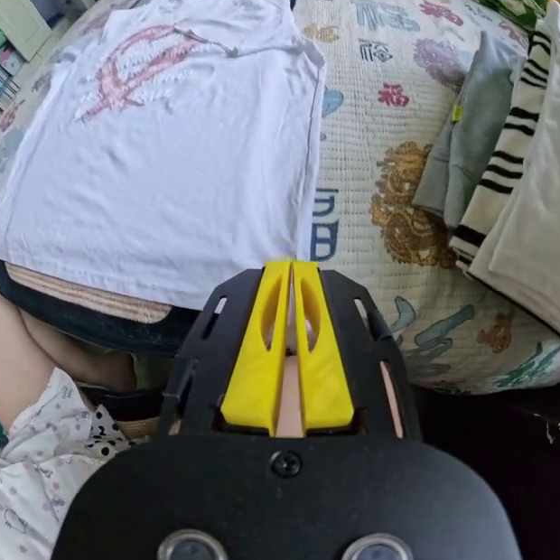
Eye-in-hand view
1. how far away is the surface at (93, 412) from the camera in this shot
Give it in inches. Roughly is fine. Leave out the unit.
17
2. I'd like to know the distance between the surface at (322, 289) and the surface at (87, 274). Give it in inches. Roughly is fine. Leave out the unit.
15
3. What depth does the camera see the surface at (87, 274) at, in inches? Roughly is fine. Leave out the unit.
12
4. the depth at the surface at (344, 73), in inches? Roughly is fine. Leave out the unit.
13
